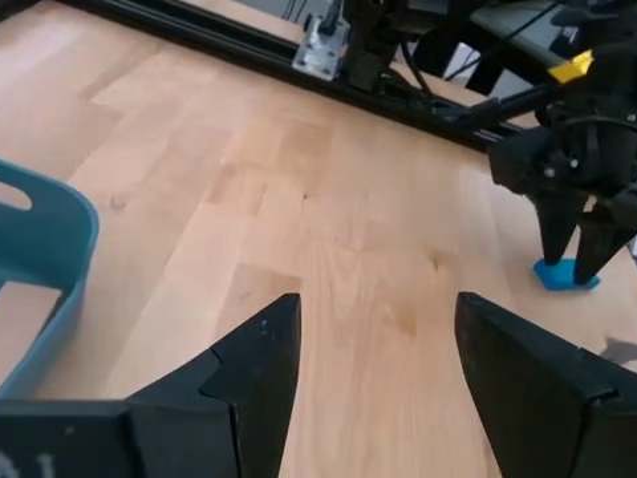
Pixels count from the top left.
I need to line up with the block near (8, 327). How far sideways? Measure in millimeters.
The left/right gap between the gripper fingers and the block near (8, 327) measures 183 millimeters to the left.
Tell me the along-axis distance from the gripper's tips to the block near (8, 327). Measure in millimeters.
Looking down the gripper's axis, the fingertips are behind the block near (8, 327) by 98 millimeters.
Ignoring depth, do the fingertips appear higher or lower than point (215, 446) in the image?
In the image, the fingertips appear higher than point (215, 446).
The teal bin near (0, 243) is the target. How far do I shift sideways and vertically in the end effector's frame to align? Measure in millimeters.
Aligning the claw with the teal bin near (0, 243) in the gripper's own frame takes 202 millimeters to the left and 28 millimeters down.
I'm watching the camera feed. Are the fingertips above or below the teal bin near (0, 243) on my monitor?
In the picture, the fingertips are below the teal bin near (0, 243).
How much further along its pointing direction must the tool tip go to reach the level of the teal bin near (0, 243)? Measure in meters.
Counting only the direction the gripper points, the teal bin near (0, 243) is ahead of the jaw tips by 0.132 meters.
